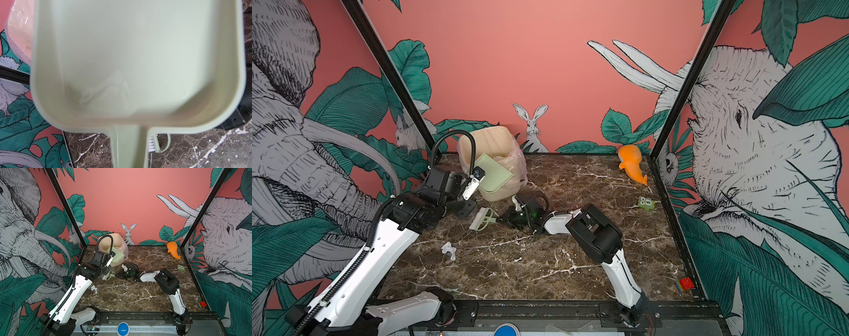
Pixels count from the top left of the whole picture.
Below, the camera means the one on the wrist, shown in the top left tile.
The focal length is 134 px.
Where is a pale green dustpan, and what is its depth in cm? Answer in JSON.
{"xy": [135, 58], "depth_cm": 8.6}
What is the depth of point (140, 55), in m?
0.09
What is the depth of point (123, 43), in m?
0.09
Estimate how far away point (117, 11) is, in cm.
8.8
